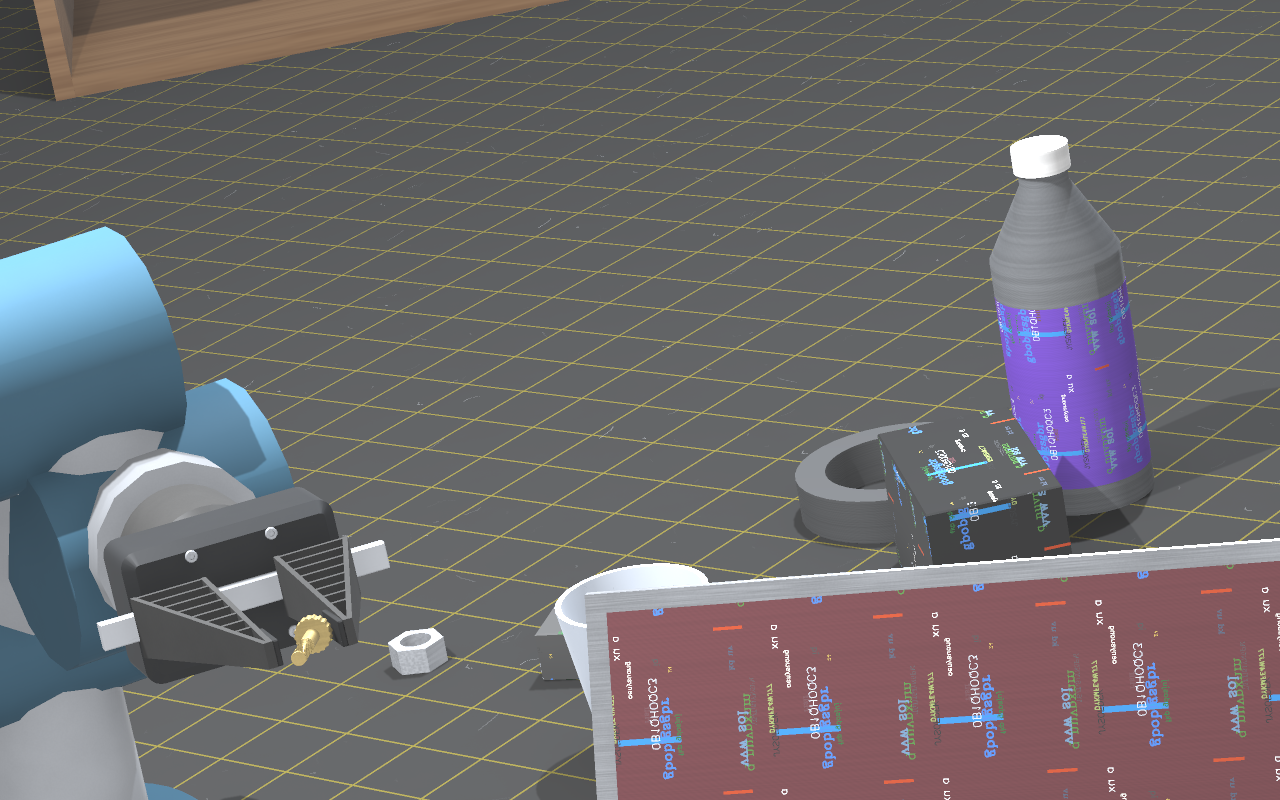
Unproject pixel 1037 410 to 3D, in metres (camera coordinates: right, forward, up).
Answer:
(0.207, 2.443, -0.005)

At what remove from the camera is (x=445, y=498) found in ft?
8.659

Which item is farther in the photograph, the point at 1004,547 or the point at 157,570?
the point at 1004,547

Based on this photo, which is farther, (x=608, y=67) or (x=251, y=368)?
(x=608, y=67)

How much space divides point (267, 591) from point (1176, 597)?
0.365 metres

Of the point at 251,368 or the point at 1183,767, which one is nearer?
the point at 1183,767

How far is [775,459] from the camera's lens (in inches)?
102.66

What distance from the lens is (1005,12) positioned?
10.996 feet

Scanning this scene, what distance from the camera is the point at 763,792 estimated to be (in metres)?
1.905

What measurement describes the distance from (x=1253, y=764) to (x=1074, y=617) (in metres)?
0.092

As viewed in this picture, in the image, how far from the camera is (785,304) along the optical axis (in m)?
2.847

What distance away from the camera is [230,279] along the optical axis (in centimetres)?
308.2

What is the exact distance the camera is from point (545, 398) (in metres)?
2.764

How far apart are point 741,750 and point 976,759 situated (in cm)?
9.7

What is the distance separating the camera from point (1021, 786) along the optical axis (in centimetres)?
187.8

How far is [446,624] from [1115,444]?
36.3 centimetres

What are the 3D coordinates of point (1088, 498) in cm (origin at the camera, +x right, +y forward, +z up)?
(23.4, 245.2, -5.1)
